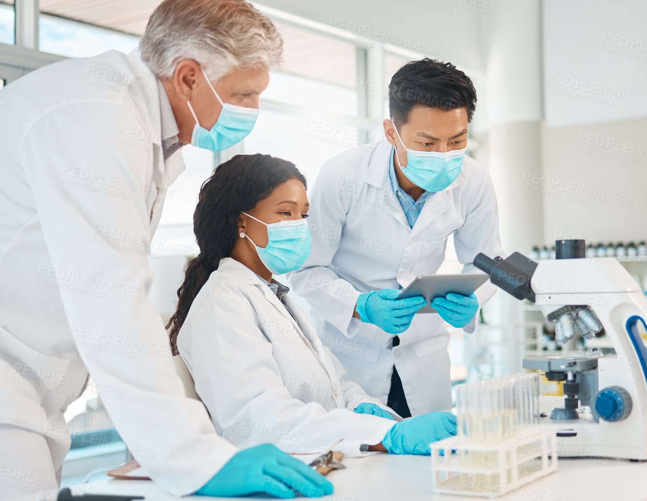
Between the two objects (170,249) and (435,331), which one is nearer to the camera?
(435,331)

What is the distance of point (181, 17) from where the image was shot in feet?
3.97

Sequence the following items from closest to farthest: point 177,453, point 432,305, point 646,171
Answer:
1. point 177,453
2. point 432,305
3. point 646,171

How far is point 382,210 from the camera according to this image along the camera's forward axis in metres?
2.11

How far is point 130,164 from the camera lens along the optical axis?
3.52 feet

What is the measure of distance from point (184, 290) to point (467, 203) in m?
0.90

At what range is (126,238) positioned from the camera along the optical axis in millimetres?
1035

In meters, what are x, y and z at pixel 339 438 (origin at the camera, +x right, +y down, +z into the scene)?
(0.03, 0.34, 1.36)

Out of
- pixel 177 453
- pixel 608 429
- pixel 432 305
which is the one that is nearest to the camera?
pixel 177 453

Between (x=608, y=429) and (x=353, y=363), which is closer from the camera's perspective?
(x=608, y=429)

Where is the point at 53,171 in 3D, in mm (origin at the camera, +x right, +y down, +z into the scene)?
(-376, -109, 1031)

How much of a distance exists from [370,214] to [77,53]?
8.49 feet

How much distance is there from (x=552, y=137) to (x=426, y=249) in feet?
16.3

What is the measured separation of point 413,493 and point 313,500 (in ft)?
0.48

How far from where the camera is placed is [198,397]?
1549 millimetres

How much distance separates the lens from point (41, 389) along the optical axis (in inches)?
46.7

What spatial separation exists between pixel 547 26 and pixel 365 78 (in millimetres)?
1851

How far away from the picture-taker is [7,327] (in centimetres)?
114

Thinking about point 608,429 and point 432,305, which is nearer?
point 608,429

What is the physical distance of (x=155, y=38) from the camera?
1231 mm

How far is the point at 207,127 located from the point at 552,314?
70 centimetres

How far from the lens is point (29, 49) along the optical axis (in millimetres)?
3695

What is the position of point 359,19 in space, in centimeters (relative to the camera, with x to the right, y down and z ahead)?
(26, -168, 544)
